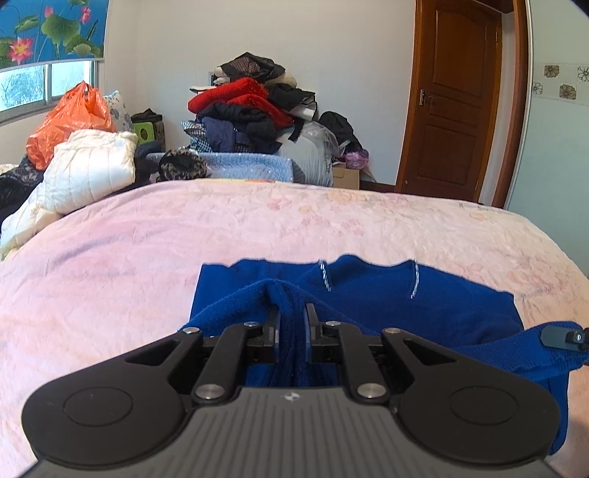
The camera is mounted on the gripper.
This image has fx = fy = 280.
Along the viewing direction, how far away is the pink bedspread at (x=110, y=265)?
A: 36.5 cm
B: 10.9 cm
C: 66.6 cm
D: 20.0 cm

A

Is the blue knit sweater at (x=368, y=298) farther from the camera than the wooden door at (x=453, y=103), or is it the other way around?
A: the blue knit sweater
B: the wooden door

B

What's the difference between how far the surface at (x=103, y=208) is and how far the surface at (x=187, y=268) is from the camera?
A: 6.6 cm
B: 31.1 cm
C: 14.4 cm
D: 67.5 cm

C

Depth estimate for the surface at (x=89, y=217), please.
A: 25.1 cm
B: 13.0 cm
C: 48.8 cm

C

